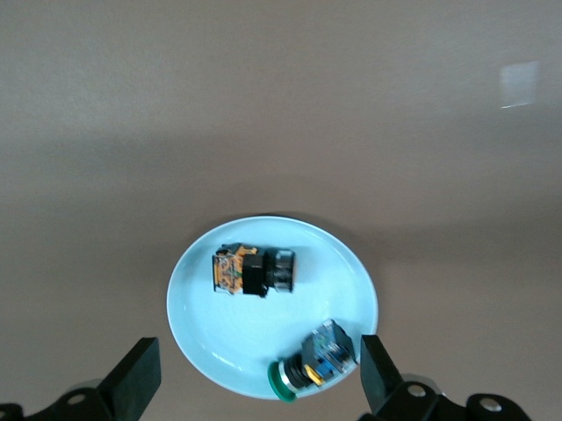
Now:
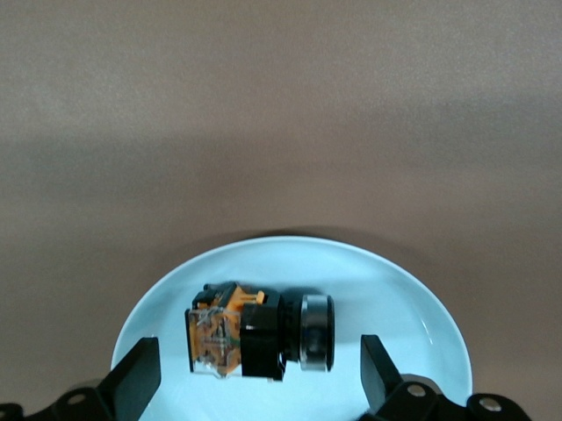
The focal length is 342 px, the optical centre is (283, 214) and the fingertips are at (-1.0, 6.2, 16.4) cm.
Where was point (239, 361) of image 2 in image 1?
[241, 285]
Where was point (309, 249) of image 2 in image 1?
[284, 225]
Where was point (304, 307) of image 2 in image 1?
[278, 257]
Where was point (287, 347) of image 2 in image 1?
[268, 278]
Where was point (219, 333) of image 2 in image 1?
[230, 269]
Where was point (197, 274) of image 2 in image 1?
[217, 238]
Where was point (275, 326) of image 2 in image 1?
[262, 266]
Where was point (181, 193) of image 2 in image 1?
[209, 190]
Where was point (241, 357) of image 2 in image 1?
[242, 283]
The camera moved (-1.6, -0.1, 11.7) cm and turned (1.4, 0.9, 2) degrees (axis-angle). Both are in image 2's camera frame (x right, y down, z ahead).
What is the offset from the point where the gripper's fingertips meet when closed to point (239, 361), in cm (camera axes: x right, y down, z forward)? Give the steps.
Same point in image 1: (241, 285)
Lens distortion: small
Corrected for the turn = (241, 285) rotated by (-1.4, -0.9, -2) degrees = (238, 295)
Disparity in y = 295 - 361 = -66 px
Pixels from centre = 295 - 214 = 81 px
Depth = (focal length * move down - pixels from centre * move ahead) / disparity = (342 * (-0.1) - 81 * 11.7) / (-66) = (-34.2 - 947.7) / (-66) = -981.9 / (-66) = 14.9 cm
Right of the camera = (x - centre x) * depth / focal length = (239 - 283) * 14.9 / 342 = -1.9 cm
Down from the camera = (y - centre y) * depth / focal length = (361 - 214) * 14.9 / 342 = 6.4 cm
From the fingertips = (right, down, depth) - fingertips = (-1.9, 6.4, 14.9) - (-1.0, 6.2, 16.4) = (-0.9, 0.2, -1.5) cm
Between the fingers? yes
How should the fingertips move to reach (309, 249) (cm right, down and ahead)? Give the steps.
Same point in image 1: (284, 225)
Lens distortion: small
Corrected for the turn = (284, 225) rotated by (-1.4, -0.9, -2) degrees = (279, 233)
Disparity in x = 279 - 309 = -30 px
Pixels from centre = 279 - 283 = -4 px
Depth = (focal length * move right - pixels from centre * move ahead) / disparity = (342 * (-1.6) - (-4) * 11.7) / (-30) = (-547.2 - (-46.8)) / (-30) = -500.4 / (-30) = 16.7 cm
Right of the camera = (x - centre x) * depth / focal length = (309 - 283) * 16.7 / 342 = 1.3 cm
Down from the camera = (y - centre y) * depth / focal length = (249 - 214) * 16.7 / 342 = 1.7 cm
From the fingertips = (right, down, depth) - fingertips = (1.3, 1.7, 16.7) - (-1.0, 6.2, 16.4) = (2.3, -4.5, 0.3) cm
Between the fingers? no
